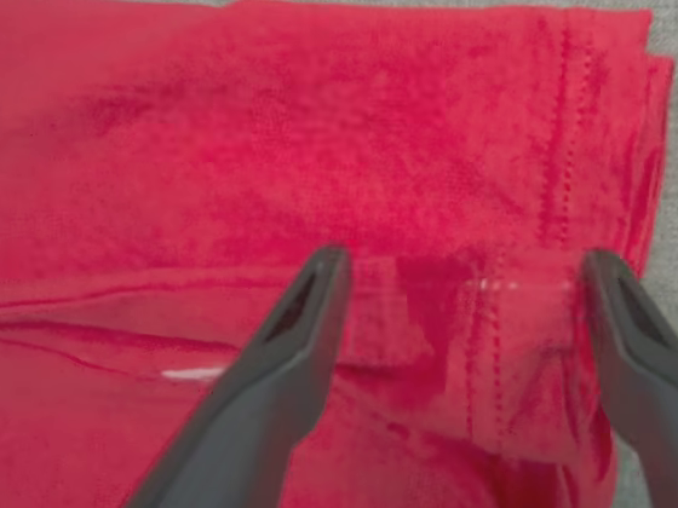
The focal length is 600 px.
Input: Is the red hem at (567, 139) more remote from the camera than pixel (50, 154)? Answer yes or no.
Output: No
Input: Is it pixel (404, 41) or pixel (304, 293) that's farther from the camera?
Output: pixel (404, 41)
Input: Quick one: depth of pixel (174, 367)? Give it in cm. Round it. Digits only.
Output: 15
